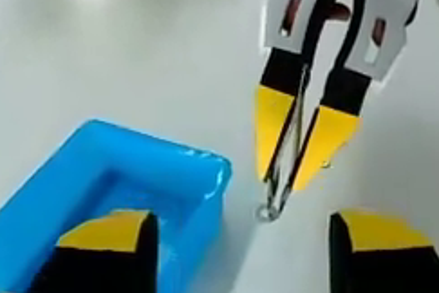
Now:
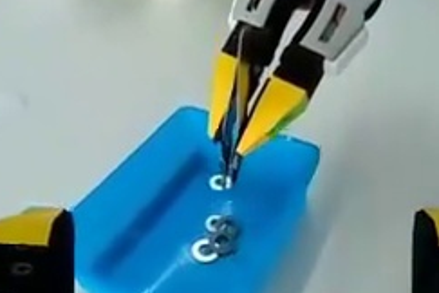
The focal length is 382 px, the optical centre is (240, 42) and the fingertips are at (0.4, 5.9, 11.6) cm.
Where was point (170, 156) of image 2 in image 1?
[80, 173]
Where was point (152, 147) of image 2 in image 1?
[57, 165]
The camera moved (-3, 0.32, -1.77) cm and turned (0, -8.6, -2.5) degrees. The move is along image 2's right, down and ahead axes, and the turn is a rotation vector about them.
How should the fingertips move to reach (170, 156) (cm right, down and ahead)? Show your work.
In image 1: (80, 173)
Lens distortion: too large to triangulate
Depth ~ 29.7 cm
Right of the camera ~ -5.6 cm
Down from the camera ~ 9.3 cm
Offset = (right, down, depth) - fingertips = (-5.6, 9.3, 29.7) - (0.4, 5.9, 11.6) = (-6.0, 3.4, 18.1) cm
If I closed now, would that point be between the fingertips? no
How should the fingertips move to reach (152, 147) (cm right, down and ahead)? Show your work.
In image 1: (57, 165)
Lens distortion: too large to triangulate
Depth ~ 27.6 cm
Right of the camera ~ -6.6 cm
Down from the camera ~ 7.9 cm
Offset = (right, down, depth) - fingertips = (-6.6, 7.9, 27.6) - (0.4, 5.9, 11.6) = (-7.0, 2.0, 16.0) cm
If I closed now, would that point be between the fingertips? no
